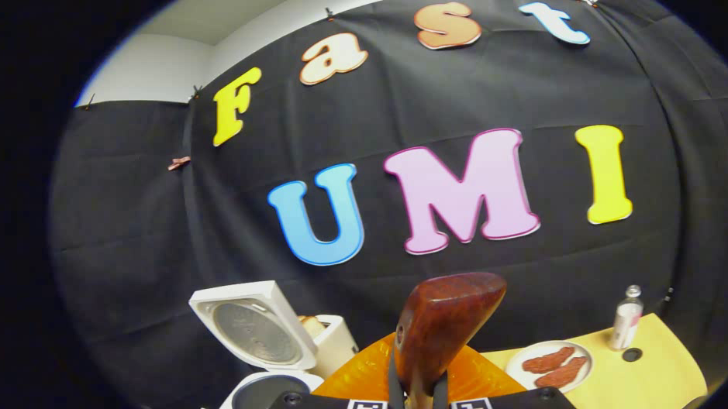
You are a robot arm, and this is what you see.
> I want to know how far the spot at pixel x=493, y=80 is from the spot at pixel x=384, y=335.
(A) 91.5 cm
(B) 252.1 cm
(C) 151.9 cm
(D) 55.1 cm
A
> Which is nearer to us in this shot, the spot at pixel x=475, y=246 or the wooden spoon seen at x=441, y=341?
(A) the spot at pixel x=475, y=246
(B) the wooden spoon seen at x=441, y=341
B
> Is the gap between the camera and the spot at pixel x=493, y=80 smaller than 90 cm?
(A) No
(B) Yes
B
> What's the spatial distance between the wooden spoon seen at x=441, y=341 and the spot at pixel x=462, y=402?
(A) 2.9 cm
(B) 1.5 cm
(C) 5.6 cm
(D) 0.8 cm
A
